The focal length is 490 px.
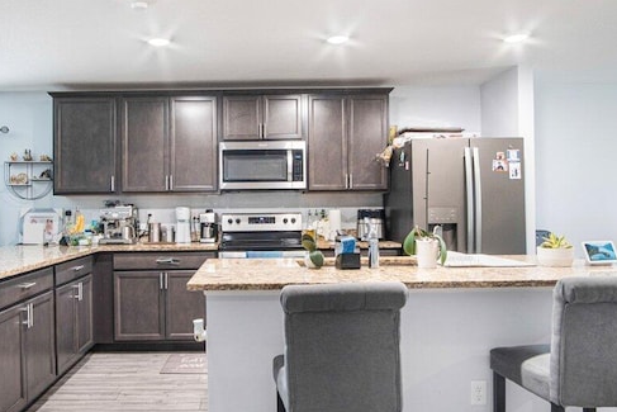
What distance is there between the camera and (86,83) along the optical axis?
4.36m

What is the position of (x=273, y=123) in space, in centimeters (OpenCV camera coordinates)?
(-32, -74, 444)

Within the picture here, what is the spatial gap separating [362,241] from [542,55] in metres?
2.05

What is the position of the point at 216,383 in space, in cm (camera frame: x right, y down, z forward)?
(-40, 77, 211)

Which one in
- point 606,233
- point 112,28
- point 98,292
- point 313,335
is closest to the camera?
point 313,335

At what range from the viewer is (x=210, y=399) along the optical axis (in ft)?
6.93

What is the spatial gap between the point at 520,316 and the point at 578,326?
504 mm

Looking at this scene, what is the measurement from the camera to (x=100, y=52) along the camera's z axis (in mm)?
3597

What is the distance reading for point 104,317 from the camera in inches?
159

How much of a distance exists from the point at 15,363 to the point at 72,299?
96cm

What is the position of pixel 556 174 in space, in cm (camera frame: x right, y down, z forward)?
(237, -30, 478)

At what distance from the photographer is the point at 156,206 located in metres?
4.74

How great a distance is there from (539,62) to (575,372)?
10.1 feet

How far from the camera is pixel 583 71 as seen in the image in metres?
4.36

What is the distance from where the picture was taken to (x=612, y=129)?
482 centimetres

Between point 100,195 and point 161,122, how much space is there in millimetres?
944

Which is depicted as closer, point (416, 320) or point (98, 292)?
point (416, 320)

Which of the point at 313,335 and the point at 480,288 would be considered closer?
the point at 313,335

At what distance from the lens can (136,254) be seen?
4.08 metres

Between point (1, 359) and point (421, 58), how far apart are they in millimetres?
3455

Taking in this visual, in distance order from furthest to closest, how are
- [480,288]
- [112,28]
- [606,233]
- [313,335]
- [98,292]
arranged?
[606,233] > [98,292] > [112,28] > [480,288] > [313,335]

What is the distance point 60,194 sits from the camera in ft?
14.5

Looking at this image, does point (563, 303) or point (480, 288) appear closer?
point (563, 303)
